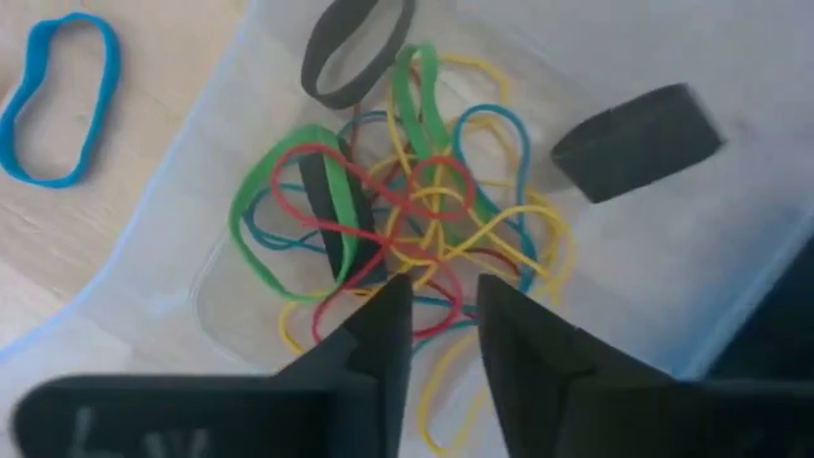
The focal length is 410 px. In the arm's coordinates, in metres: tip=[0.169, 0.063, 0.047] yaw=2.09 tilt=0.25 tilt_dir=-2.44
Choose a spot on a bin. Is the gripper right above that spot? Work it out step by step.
Bin: pixel (151, 242)
Where the gripper would land: (438, 257)
Gap right in the image ≈ -0.120 m
Gap up in the image ≈ 0.003 m
Image right, in the arm's axes = (cos(yaw), sin(yaw)) = (cos(2.09), sin(2.09)) = (-0.496, 0.868)
Image up, in the arm's axes = (-sin(yaw), cos(yaw)) = (-0.868, -0.496)
Move = gap right × image right + gap up × image up = -0.120 × (-0.496, 0.868) + 0.003 × (-0.868, -0.496) = (0.057, -0.106) m
Target = tip + move = (0.169, 0.063) + (0.057, -0.106) = (0.226, -0.043) m
Length of the move = √(0.057² + (-0.106)²) = 0.120 m
Lined up (within 0.02 m)? 0.120 ≥ 0.02, so no
